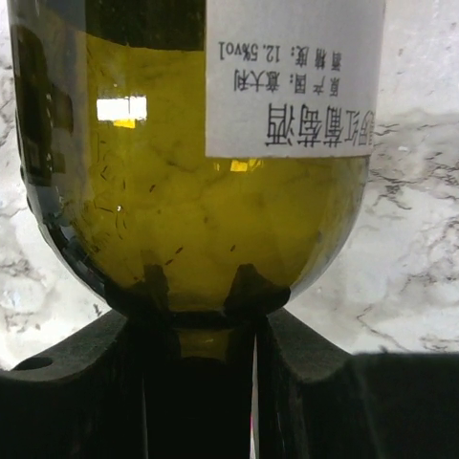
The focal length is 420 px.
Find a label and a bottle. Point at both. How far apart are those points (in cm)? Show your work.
Label: at (294, 50), depth ≈ 7.4 cm
Bottle: at (197, 100), depth ≈ 7.4 cm
Difference across the image ≈ 2.0 cm
Depth difference = 7.4 - 7.4 = 0.0 cm
Straight-line distance = √(difference across the image² + depth difference²) = √(2.0² + 0.0²) = 2.0 cm
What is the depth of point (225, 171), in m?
0.08
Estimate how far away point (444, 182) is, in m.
0.18
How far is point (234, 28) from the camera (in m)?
0.07
